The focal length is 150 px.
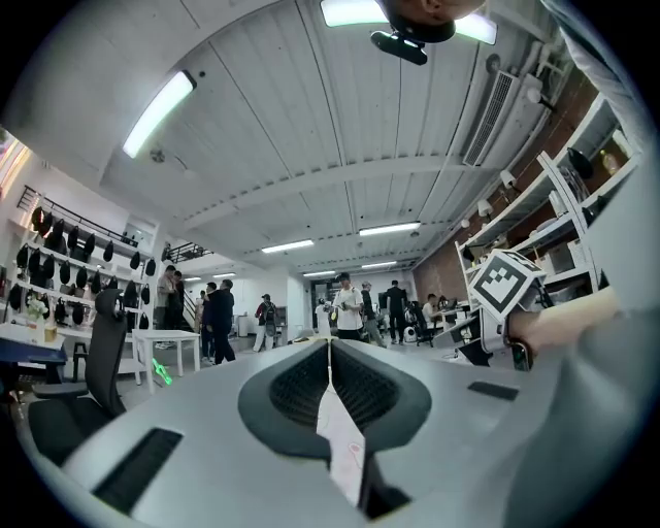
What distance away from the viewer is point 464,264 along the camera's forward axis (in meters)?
2.249

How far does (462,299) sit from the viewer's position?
328.3cm

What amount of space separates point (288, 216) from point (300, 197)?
0.622 m

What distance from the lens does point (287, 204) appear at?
2681mm

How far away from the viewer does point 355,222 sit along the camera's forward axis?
11.377 feet

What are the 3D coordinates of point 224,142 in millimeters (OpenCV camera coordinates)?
(-1245, -1453, 1364)

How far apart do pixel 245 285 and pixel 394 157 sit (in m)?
5.642

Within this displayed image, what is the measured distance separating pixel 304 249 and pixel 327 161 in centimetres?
295.8

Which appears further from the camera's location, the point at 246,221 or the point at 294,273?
the point at 294,273

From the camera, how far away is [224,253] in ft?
12.843

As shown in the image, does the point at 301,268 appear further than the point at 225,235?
Yes

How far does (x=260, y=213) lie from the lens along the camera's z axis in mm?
2833

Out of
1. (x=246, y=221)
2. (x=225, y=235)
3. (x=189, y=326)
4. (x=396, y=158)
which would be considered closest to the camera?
(x=396, y=158)

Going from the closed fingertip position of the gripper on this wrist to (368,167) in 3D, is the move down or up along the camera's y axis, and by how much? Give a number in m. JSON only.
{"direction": "up", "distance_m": 1.368}

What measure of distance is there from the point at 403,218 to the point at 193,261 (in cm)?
725.3

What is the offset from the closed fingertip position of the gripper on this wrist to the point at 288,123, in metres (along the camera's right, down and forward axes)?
(-0.448, -1.588, 1.207)

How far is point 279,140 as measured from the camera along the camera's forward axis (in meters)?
1.513

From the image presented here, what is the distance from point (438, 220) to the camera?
3467 millimetres

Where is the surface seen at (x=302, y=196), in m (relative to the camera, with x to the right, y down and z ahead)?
(-0.448, -1.166, 2.519)

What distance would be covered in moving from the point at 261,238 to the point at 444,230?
5102 mm

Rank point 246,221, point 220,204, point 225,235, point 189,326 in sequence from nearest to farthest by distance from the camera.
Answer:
point 220,204 → point 246,221 → point 225,235 → point 189,326

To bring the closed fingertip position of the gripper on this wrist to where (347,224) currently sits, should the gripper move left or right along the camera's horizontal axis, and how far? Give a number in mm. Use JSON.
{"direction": "right", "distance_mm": 410}

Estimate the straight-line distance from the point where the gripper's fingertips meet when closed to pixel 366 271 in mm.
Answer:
5783

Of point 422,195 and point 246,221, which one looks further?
point 246,221

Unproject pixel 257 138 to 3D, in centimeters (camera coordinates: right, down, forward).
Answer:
(-83.3, -146.9, 142.9)

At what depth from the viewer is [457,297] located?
3.491 meters

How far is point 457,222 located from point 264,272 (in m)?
5.994
